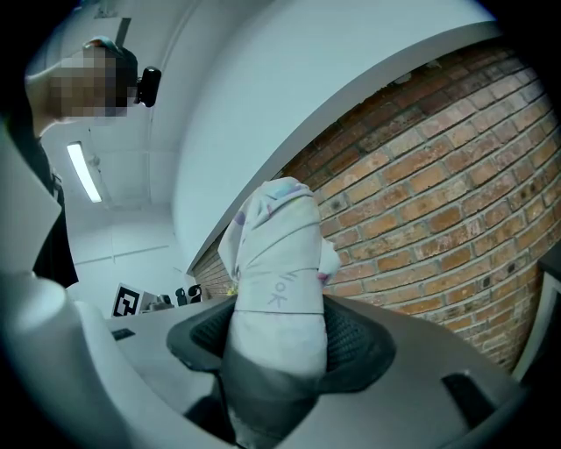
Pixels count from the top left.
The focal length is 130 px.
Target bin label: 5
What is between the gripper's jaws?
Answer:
A whitish bundle of fabric
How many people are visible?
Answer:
One
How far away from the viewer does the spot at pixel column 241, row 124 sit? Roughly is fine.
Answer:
approx. 19 in
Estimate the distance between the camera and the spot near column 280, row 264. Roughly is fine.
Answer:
approx. 3 in
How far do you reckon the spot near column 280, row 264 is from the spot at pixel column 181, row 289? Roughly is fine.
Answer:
approx. 113 in
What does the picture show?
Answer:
A gripper with dark jaws holds a whitish fabric bundle above a grey surface, with a brick wall behind and a person at the upper left.
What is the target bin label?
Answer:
5
